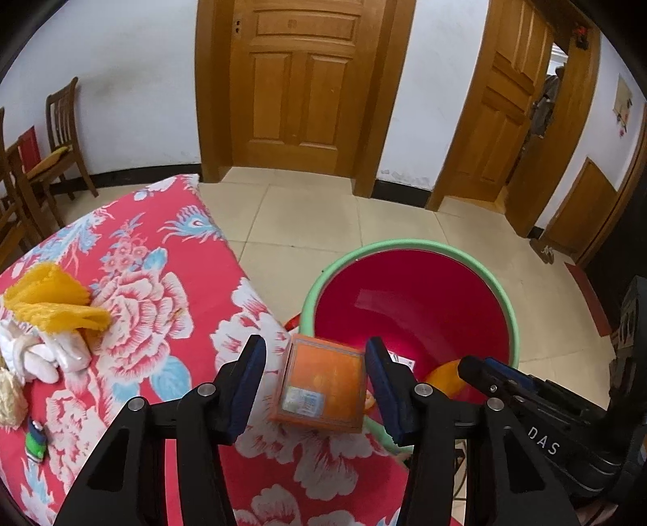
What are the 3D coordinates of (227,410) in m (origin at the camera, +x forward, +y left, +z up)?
(0.070, 0.029, -0.044)

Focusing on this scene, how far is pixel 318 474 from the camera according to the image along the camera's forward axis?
0.398ft

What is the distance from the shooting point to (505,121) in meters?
1.10

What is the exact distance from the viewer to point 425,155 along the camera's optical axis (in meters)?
1.14

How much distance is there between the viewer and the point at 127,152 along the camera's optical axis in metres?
1.10

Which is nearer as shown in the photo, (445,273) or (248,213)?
(445,273)

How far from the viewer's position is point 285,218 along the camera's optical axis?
1.16 m

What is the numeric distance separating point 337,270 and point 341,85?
1.29 meters

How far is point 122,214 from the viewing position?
0.26m

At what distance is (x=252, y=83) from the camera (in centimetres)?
104.7

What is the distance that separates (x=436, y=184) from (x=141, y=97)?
5.845 ft

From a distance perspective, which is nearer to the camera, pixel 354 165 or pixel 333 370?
pixel 333 370

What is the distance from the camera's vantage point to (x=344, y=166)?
1.44 metres

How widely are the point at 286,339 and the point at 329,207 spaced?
3.771 ft

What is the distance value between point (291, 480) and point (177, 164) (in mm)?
1597

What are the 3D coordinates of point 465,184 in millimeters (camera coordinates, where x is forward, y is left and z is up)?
(1506, -1079, 676)

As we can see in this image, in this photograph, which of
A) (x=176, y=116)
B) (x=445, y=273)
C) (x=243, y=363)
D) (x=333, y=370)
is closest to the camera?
(x=243, y=363)
